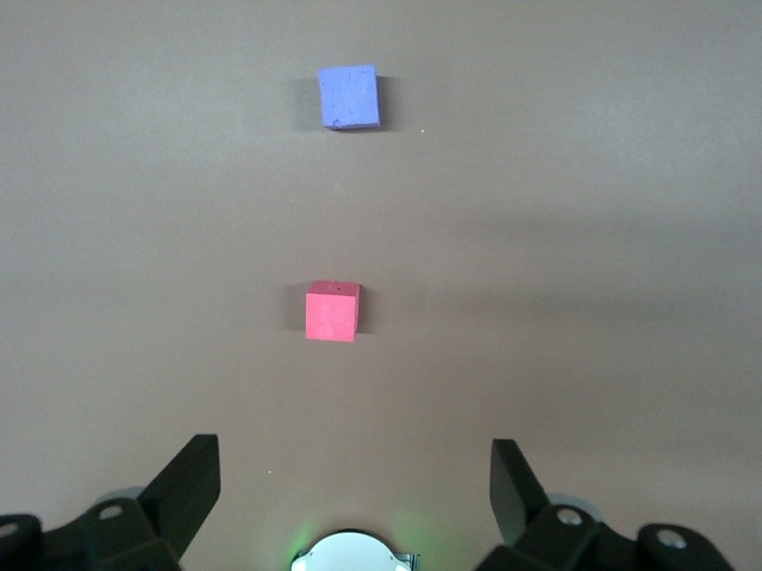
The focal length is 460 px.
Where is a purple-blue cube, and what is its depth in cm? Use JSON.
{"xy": [348, 88], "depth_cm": 49.3}
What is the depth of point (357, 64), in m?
0.538
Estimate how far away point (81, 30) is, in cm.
53.4
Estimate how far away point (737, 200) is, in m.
0.571
